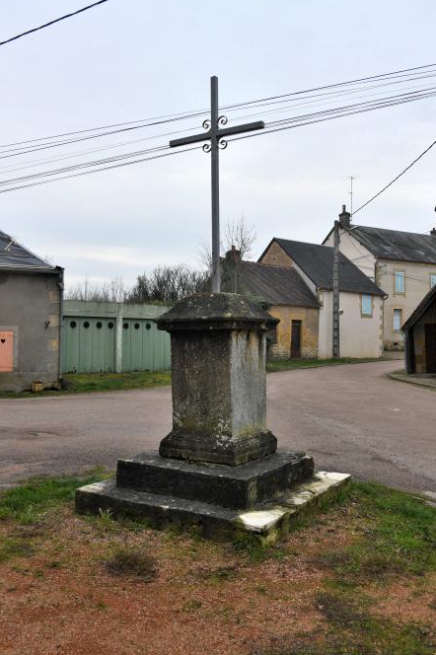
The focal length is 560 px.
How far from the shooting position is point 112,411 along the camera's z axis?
1080 centimetres

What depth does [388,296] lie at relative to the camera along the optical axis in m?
37.0

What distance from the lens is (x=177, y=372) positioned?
4.59 metres

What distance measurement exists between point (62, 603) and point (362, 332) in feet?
103

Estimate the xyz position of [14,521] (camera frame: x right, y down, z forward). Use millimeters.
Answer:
(-1509, 1436, 4111)

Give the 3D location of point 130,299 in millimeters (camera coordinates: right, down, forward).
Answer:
(-6122, -1968, 39108)

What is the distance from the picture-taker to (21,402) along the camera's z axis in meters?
12.3

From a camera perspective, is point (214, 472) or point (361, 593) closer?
point (361, 593)

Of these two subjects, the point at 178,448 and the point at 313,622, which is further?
the point at 178,448

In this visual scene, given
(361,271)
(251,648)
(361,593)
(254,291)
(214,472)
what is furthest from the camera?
(361,271)

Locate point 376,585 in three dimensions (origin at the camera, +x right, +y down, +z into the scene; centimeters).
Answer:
(89, 146, 316)

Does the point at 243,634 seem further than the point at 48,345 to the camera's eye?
No

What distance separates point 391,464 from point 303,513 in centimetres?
298

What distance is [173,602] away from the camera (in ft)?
9.56

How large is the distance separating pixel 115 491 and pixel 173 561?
1044 mm

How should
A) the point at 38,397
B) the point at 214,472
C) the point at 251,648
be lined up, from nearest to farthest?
the point at 251,648 < the point at 214,472 < the point at 38,397

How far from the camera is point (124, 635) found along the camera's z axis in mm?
2575

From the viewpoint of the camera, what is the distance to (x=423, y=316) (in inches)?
828

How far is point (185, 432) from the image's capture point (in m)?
4.50

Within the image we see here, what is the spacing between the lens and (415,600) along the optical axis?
3007mm

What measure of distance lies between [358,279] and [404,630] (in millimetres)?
32706

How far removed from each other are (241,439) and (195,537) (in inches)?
35.2

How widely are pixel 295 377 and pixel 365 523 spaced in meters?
15.6
